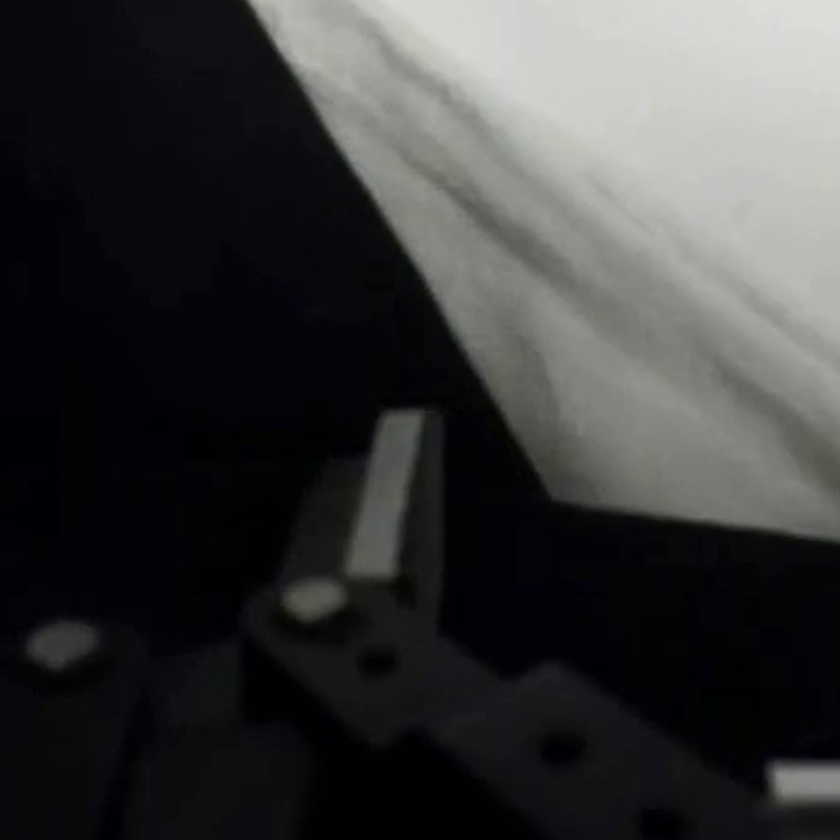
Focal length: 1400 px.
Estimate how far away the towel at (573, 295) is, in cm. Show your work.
Real size ≈ 3.7 cm
Edges: (496, 403), (643, 199)
Size in the image = sqrt((643 - 496)^2 + (403 - 199)^2) = 251 px
Distance from the camera = focal length * real size / size in the image = 1400 * 3.7 / 251 = 20.6 cm
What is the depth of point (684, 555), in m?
0.187
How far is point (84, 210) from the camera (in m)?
0.206
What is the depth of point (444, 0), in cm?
20.5
